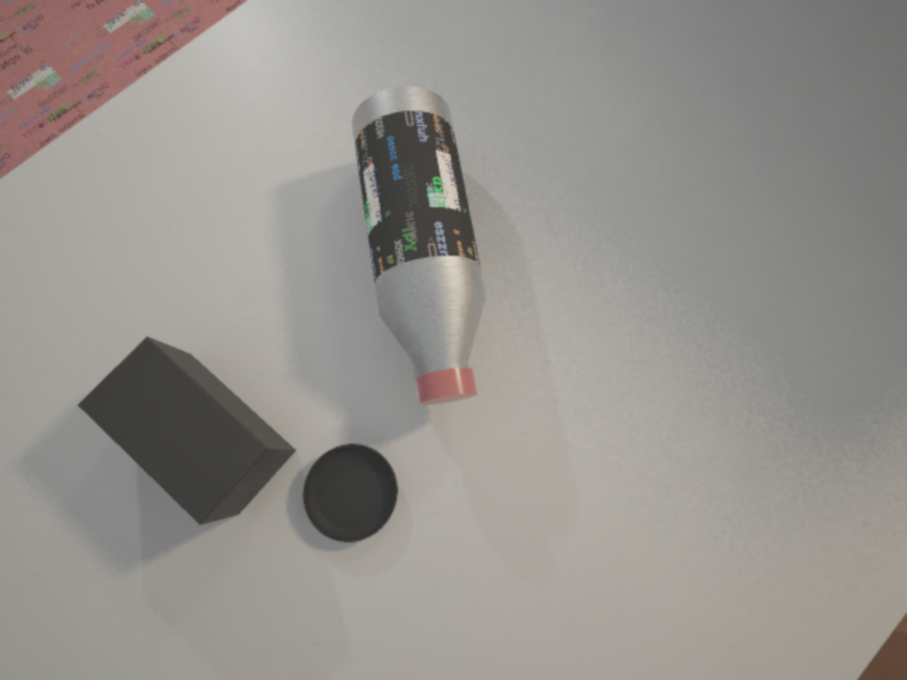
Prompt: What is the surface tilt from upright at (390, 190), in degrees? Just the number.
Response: 65

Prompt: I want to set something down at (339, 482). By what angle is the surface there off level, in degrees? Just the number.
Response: 0

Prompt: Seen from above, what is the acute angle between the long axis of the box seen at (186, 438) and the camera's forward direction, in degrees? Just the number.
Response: 52

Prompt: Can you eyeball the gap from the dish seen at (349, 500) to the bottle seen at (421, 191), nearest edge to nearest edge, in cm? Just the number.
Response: 3.7

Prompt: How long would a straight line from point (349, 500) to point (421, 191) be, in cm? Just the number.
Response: 16.7

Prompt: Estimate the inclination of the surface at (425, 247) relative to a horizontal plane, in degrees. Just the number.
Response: 2

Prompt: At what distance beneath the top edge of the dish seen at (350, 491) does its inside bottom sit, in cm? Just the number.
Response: 0.6

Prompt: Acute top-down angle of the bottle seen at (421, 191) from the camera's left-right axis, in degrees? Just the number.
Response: 80

